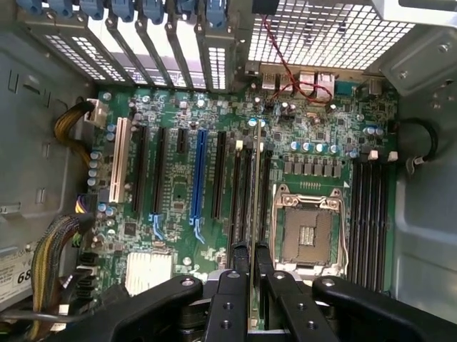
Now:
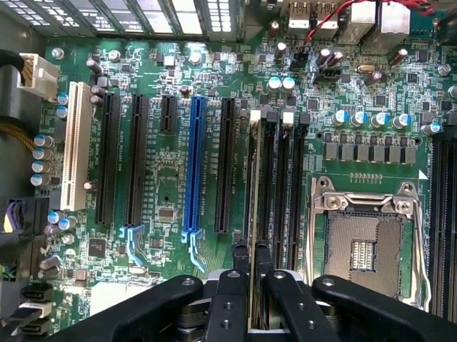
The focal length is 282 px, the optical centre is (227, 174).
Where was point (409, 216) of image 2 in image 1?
[337, 211]
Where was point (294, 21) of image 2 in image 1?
[265, 84]
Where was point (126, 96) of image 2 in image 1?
[153, 127]
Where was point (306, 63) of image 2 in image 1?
[273, 109]
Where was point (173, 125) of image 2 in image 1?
[185, 147]
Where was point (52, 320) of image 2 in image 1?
[97, 278]
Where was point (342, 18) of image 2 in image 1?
[295, 84]
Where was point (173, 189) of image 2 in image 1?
[184, 190]
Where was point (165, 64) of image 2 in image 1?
[180, 106]
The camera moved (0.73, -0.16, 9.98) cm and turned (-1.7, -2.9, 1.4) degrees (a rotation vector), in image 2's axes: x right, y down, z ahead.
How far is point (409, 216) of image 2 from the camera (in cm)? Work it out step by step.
Match in image 1: (337, 211)
Lens distortion: small
Without the rotation = (337, 211) rotated by (1.7, 2.9, -1.4) degrees = (354, 200)
Disparity in x = 354 - 409 = -55 px
Pixels from centre = 354 - 227 = 127 px
Depth = (focal length * move right - pixels from centre * move ahead) / disparity = (282 * 0.73 - 127 * 9.98) / (-55) = (205.86 - 1267.46) / (-55) = -1061.6 / (-55) = 19.3 cm
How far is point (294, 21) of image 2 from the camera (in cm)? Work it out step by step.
Match in image 1: (265, 84)
Lens distortion: small
Without the rotation = (265, 84) rotated by (1.7, 2.9, -1.4) degrees = (278, 73)
Disparity in y = 73 - 21 = 52 px
Pixels from centre = 73 - 174 = -101 px
Depth = (focal length * move down - pixels from centre * move ahead) / disparity = (282 * (-0.16) - (-101) * 9.98) / 52 = (-45.12 - (-1007.98)) / 52 = 962.86 / 52 = 18.5 cm
